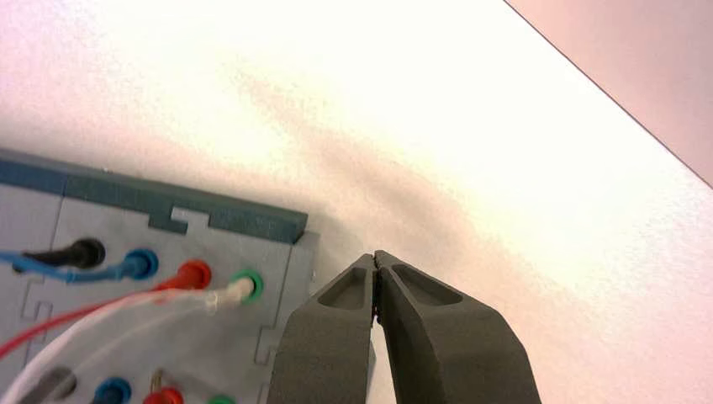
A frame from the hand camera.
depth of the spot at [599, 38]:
25.1 cm
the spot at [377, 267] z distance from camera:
12.2 cm
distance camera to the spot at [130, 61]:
23.8 cm
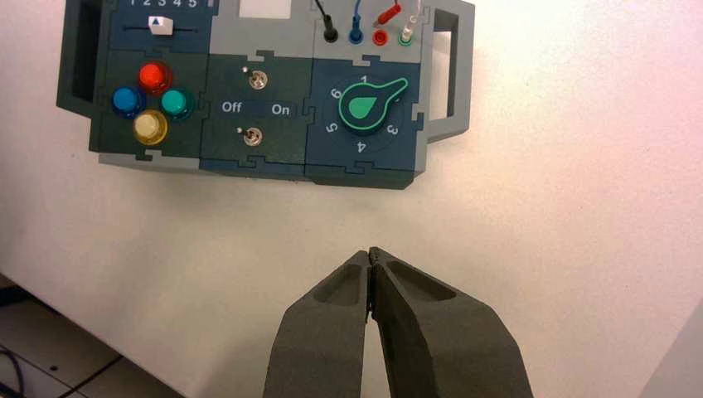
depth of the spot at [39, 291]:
42.7 cm
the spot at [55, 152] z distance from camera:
43.0 cm
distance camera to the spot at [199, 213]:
41.6 cm
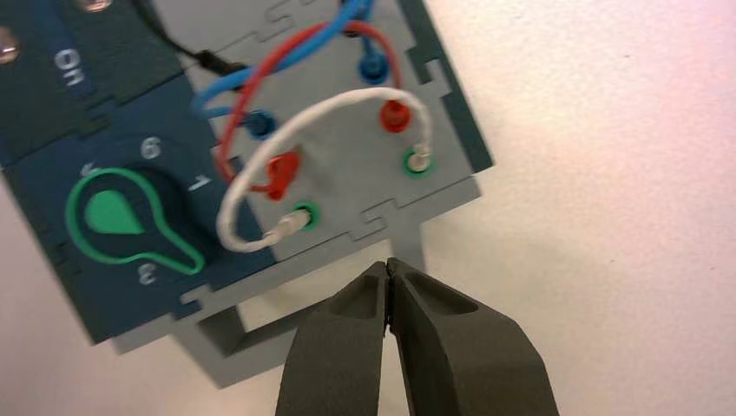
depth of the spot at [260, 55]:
16.7 cm
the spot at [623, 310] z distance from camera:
25.0 cm
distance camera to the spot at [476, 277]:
25.6 cm
